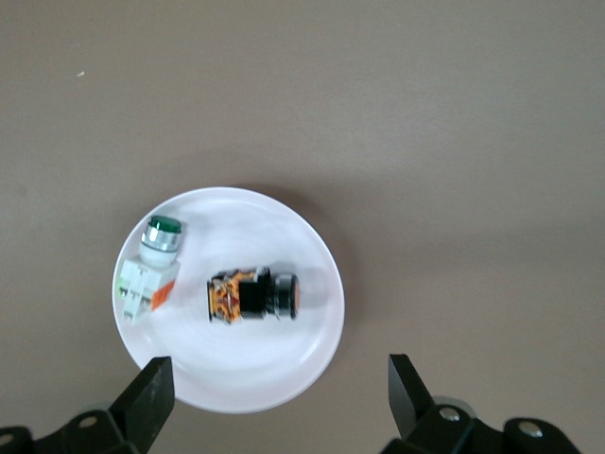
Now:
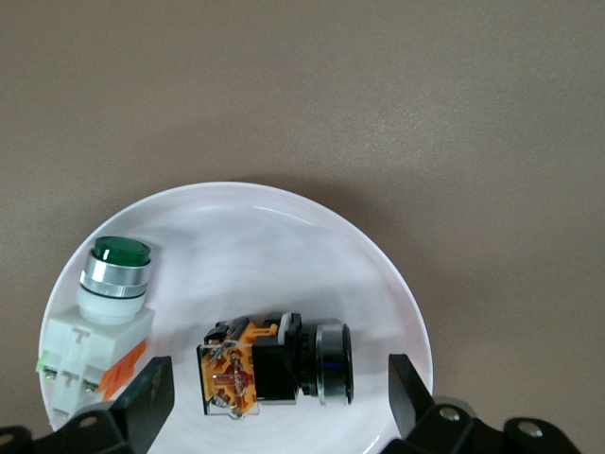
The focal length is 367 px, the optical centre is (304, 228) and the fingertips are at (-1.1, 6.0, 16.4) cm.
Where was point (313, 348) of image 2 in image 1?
[273, 287]
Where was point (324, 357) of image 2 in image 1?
[279, 292]
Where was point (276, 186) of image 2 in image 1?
[258, 191]
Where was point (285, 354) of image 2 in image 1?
[257, 287]
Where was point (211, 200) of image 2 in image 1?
[218, 197]
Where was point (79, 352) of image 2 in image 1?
[141, 280]
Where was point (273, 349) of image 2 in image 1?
[251, 285]
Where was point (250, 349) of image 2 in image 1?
[238, 284]
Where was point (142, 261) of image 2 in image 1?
[177, 231]
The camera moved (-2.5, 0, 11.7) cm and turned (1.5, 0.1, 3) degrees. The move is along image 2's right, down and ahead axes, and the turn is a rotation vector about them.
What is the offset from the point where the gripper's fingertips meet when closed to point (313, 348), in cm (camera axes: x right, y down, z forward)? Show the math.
Match in image 1: (273, 287)
Lens distortion: small
With the camera's turn undone = (273, 287) rotated by (-1.5, -0.1, -3) degrees = (276, 298)
Disparity in y = 298 - 348 = -50 px
Pixels from centre = 298 - 228 = 70 px
Depth = (focal length × move down - pixels from centre × move ahead) / disparity = (367 × 0 - 70 × 11.7) / (-50) = (0 - 819) / (-50) = -819 / (-50) = 16.4 cm
Right of the camera = (x - centre x) × depth / focal length = (313 - 304) × 16.4 / 367 = 0.4 cm
Down from the camera = (y - centre y) × depth / focal length = (348 - 228) × 16.4 / 367 = 5.4 cm
Offset = (right, down, depth) - fingertips = (0.4, 5.4, 16.4) - (-1.1, 6.0, 16.4) = (1.5, -0.6, 0.0) cm
Between the fingers? yes
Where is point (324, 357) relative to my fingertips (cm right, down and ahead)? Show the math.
Match in image 1: (279, 292)
Lens distortion: small
With the camera's turn undone = (279, 292) rotated by (-1.5, -0.1, -3) degrees = (282, 303)
Disparity in y = 303 - 357 = -54 px
Pixels from centre = 303 - 228 = 75 px
Depth = (focal length × move down - pixels from centre × move ahead) / disparity = (367 × 0 - 75 × 11.7) / (-54) = (0 - 877.5) / (-54) = -877.5 / (-54) = 16.2 cm
Right of the camera = (x - centre x) × depth / focal length = (324 - 304) × 16.2 / 367 = 0.9 cm
Down from the camera = (y - centre y) × depth / focal length = (357 - 228) × 16.2 / 367 = 5.7 cm
Offset = (right, down, depth) - fingertips = (0.9, 5.7, 16.2) - (-1.1, 6.0, 16.4) = (2.0, -0.3, -0.2) cm
Between the fingers? yes
